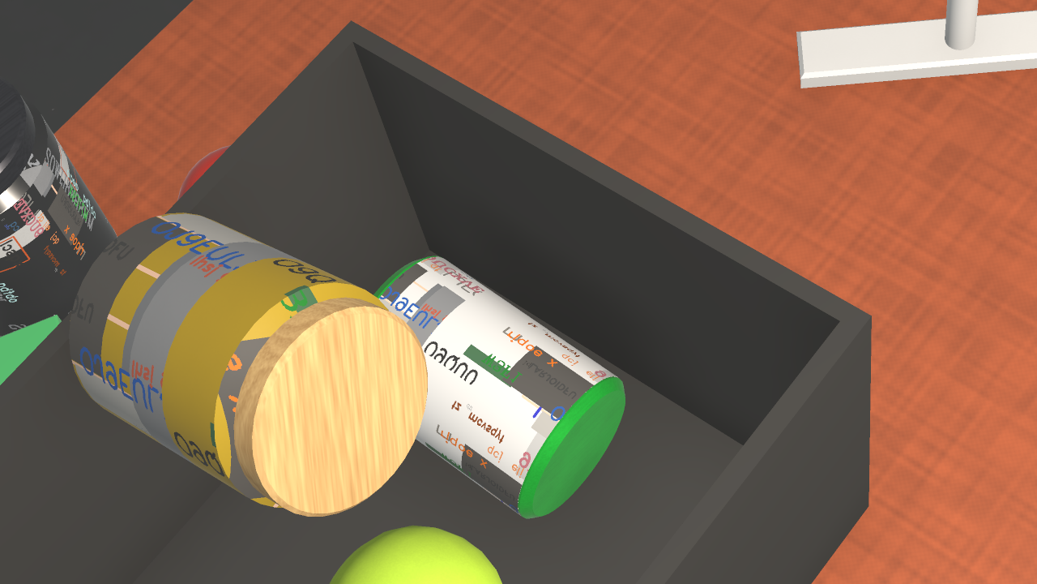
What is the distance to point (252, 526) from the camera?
2.837 ft

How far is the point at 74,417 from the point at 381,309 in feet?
0.54

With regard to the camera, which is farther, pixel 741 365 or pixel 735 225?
pixel 735 225

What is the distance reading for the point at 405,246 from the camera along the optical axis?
2.975 feet

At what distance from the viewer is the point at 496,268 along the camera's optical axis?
2.899ft

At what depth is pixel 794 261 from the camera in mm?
896

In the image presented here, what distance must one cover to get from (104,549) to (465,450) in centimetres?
16.8

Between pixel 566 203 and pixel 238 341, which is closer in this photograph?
pixel 238 341

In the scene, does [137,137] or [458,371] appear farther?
[137,137]

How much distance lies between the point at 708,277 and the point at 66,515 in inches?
11.42

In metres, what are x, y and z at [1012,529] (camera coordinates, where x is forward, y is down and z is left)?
(0.811, 0.103, -0.215)

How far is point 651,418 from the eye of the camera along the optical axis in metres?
0.86

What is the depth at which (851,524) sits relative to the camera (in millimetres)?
816

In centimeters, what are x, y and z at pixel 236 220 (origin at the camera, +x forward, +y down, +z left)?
(78.3, -3.0, 11.8)

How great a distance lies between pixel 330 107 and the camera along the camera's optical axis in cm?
79.7

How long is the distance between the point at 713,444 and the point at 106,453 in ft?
0.89

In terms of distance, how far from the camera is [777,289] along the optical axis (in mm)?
698
